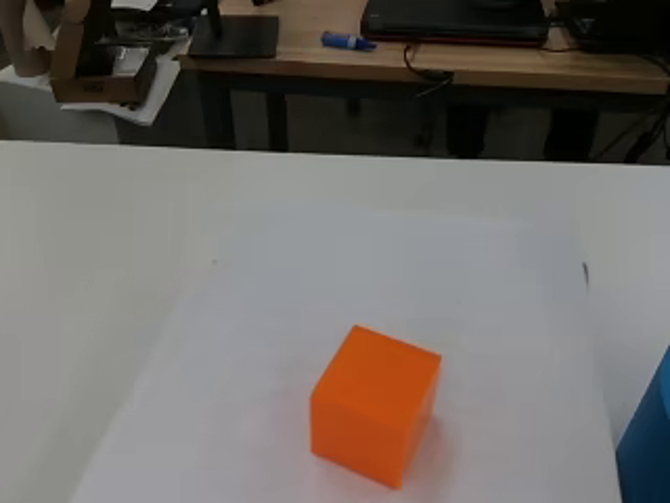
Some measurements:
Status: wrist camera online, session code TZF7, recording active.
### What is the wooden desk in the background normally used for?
It is normally used as a surface for working and for holding equipment.

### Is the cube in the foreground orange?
Yes, it is orange.

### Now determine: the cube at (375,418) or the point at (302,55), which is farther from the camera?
The point at (302,55)

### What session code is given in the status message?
The session code is TZF7.

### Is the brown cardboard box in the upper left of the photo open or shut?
The brown cardboard box is open.

